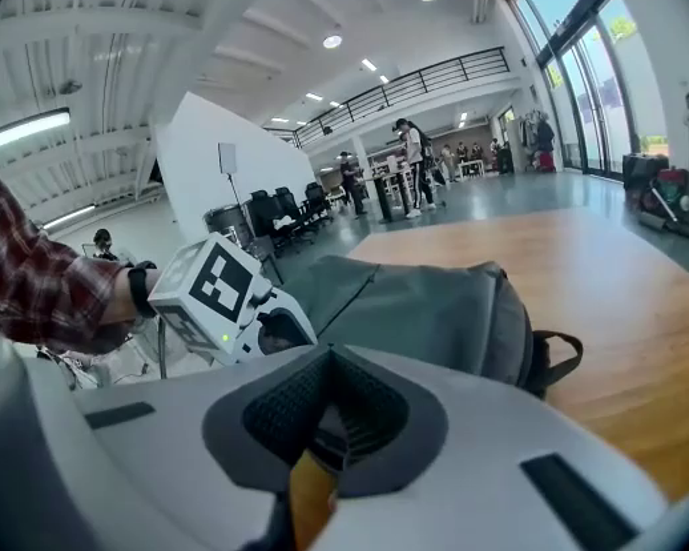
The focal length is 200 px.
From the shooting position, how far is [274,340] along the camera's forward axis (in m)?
0.27

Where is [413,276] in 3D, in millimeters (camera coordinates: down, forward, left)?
(3, 353, -123)

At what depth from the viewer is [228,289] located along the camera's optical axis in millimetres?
164

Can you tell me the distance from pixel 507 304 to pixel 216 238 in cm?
35.6

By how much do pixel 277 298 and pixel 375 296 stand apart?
178 mm

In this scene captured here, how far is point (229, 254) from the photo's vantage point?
6.70 inches

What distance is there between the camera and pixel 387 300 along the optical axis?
0.34 metres

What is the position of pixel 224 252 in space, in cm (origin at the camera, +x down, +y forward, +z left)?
(-1.9, 16.6, 11.1)

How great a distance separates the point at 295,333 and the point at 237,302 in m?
0.11

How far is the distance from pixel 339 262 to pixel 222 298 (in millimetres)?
302

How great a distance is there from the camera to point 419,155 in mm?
2646

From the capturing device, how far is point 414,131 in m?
2.56

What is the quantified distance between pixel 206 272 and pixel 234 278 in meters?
0.03

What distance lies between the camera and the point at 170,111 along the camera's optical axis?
145.2cm

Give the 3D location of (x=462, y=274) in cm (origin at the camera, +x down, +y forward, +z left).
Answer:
(0.2, 30.3, -19.0)

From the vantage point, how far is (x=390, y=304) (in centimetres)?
33.0

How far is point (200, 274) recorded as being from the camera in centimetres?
14.2
